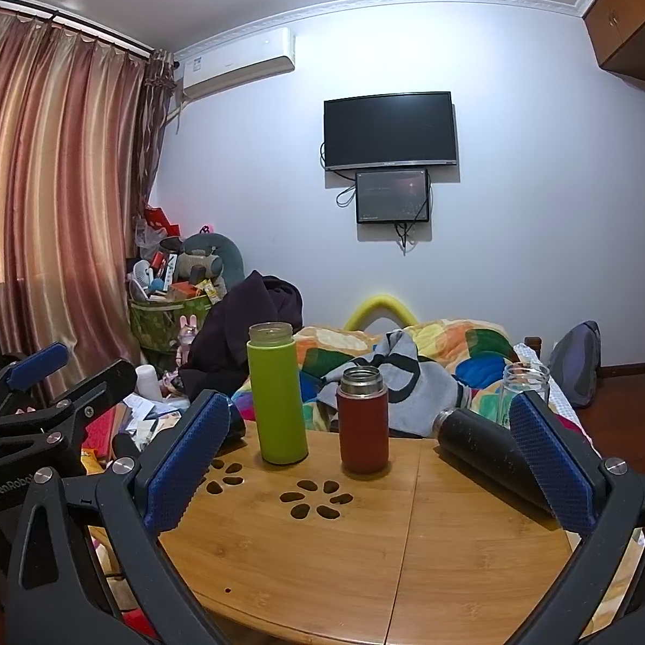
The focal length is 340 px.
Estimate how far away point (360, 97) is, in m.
1.68
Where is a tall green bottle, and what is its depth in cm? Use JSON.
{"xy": [277, 395], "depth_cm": 38.4}
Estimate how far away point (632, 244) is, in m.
1.58
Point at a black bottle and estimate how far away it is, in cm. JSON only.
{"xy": [488, 448], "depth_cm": 33.4}
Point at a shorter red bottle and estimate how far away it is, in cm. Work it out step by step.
Pixel: (364, 419)
Endpoints: (338, 422), (388, 419)
Size in the image = √((388 - 338)² + (422 - 419)²) = 50 px
Physical size ≈ 5.8 cm
Depth = focal length × physical size / size in the image = 340 × 5.8 / 50 = 39.4 cm
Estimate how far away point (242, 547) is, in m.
0.24
